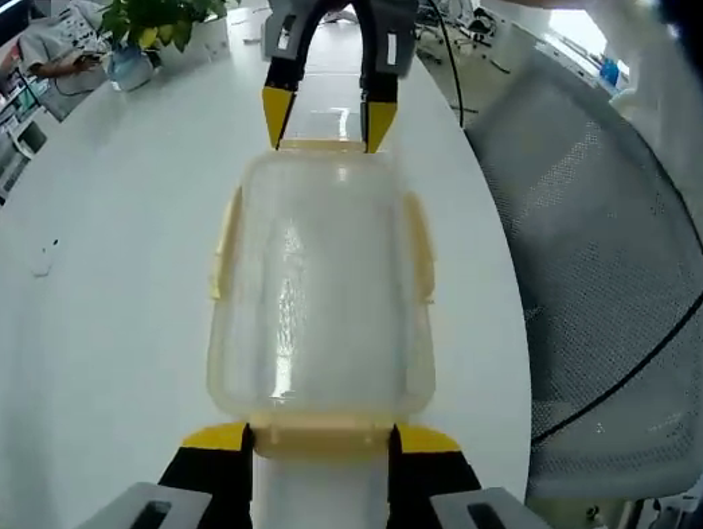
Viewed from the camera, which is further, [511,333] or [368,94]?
[511,333]

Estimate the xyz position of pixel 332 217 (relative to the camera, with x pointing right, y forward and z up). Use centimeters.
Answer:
(-1.3, 20.4, 3.4)

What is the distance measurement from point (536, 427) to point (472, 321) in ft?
0.38

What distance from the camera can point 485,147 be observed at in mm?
331

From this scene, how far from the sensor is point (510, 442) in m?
0.17

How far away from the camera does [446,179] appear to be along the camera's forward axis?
292 mm

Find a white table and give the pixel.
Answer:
[100,323]

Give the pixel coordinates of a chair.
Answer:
[610,269]

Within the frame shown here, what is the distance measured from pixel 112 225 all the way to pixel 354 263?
1.007 feet

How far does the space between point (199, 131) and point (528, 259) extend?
452 mm

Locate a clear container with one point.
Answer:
[321, 290]

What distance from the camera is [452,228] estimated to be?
259mm

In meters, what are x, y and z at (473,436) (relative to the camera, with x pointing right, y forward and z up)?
(0.096, 0.170, -0.125)

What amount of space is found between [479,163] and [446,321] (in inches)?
9.66

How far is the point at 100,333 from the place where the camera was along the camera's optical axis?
0.19m

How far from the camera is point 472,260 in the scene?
24.3 cm

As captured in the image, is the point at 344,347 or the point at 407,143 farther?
the point at 407,143

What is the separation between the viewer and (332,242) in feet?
0.64

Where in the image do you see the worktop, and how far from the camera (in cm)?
(100,296), 21.2 cm

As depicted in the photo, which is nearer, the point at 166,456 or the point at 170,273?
the point at 166,456

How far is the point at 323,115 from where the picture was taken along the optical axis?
0.35 m
